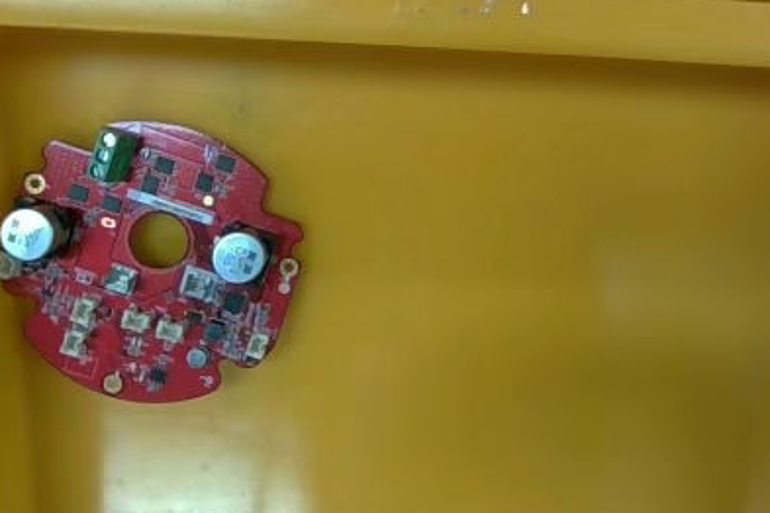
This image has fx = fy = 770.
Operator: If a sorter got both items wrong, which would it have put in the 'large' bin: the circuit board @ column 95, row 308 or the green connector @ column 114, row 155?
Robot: the green connector
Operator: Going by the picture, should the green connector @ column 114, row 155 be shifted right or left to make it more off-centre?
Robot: left
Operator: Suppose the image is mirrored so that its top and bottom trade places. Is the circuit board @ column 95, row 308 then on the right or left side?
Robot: left
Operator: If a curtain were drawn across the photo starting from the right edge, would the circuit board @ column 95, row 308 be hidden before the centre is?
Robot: no
